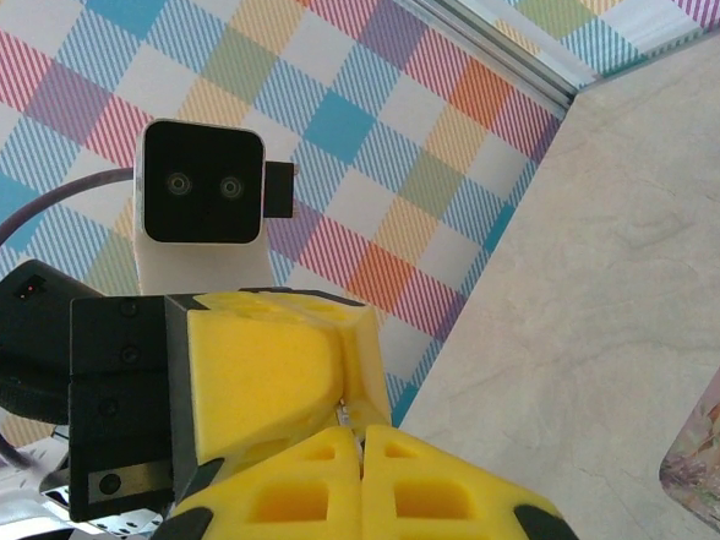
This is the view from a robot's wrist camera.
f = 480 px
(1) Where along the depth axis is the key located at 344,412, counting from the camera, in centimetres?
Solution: 9.9 centimetres
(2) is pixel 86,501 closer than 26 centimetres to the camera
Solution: yes
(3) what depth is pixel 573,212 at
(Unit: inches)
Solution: 23.8 inches
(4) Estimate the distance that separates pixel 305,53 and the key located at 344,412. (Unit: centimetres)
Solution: 73.5 centimetres
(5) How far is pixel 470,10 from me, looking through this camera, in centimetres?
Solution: 75.4 centimetres
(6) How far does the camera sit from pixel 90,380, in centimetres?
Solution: 14.2 centimetres
